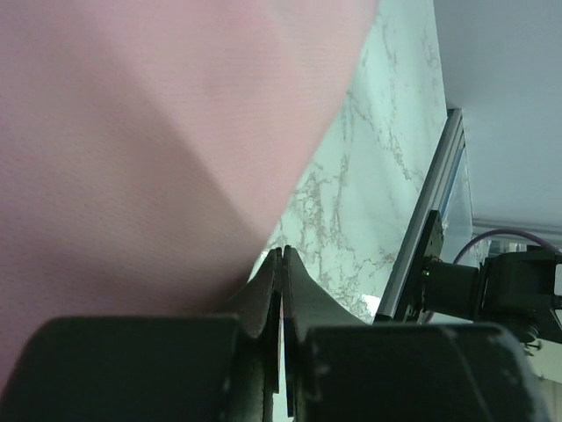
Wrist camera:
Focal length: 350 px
1. How far back from the lens is the spot at (x=445, y=271) in inches? Leave out the unit.
15.9
2. Report the point-to-point distance between the spot at (x=300, y=245) and the spot at (x=445, y=271). (in inches) Leave out the unit.
10.1
3. From the camera's viewpoint, is the spot at (x=519, y=31) closer in than the spot at (x=489, y=135)? Answer yes or no.
yes
4. Please report the distance between the lens and the spot at (x=405, y=33). (in inches) Leave out the unit.
13.3
5. Let me know the depth of the spot at (x=342, y=108). (in inches) Leave out the unit.
9.9
